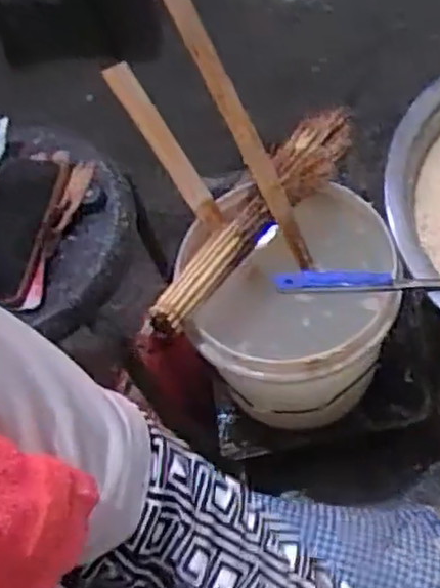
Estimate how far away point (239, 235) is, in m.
0.79
